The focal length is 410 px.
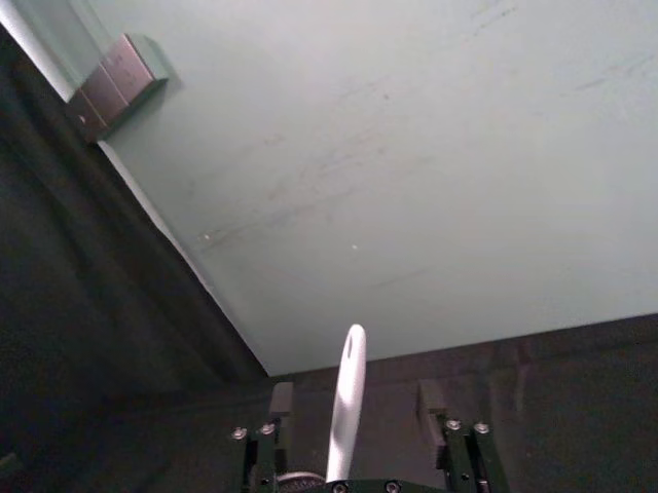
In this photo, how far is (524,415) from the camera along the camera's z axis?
0.306 metres

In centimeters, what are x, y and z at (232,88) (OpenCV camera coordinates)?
(-17.1, -28.4, 72.1)

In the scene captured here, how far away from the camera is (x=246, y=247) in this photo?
88.3 cm

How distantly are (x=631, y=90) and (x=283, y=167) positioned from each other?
0.533 meters

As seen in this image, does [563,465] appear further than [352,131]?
No

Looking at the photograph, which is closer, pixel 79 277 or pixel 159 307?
pixel 79 277

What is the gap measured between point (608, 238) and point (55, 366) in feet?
3.404

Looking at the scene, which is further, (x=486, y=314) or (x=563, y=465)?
(x=486, y=314)

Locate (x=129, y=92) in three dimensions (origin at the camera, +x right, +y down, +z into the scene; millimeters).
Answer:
(-379, -294, 764)

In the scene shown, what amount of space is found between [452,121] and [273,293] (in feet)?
1.729

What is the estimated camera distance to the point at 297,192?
0.769 m

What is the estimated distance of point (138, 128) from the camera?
33.30 inches

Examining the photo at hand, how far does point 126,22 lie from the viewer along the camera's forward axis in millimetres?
737

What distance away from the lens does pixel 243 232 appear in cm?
86.8

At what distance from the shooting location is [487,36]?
0.541 metres

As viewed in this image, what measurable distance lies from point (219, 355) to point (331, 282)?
36.2 centimetres

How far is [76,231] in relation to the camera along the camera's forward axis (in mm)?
859

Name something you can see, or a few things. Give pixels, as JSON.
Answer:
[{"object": "handle", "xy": [346, 406]}]
